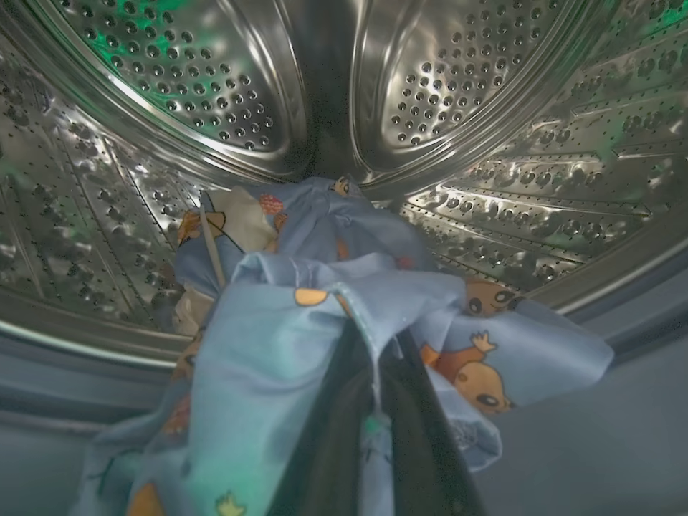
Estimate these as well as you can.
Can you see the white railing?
No.
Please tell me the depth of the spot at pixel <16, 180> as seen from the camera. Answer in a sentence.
Looking through the camera, the spot at pixel <16, 180> is about 25.3cm away.
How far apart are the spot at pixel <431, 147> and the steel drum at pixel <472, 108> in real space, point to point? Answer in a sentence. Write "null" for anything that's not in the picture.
From the spot at pixel <431, 147> to the steel drum at pixel <472, 108> it is 5.9cm.
